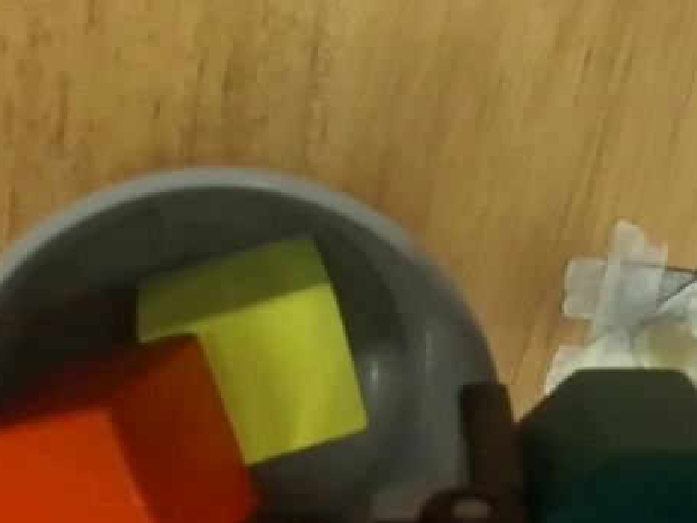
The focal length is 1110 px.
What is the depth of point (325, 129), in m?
0.21
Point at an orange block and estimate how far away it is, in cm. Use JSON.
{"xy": [70, 520], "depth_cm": 15.0}
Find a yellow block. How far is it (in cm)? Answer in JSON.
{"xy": [288, 371], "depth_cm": 18.7}
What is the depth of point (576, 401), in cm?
15.4
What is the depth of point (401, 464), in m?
0.23
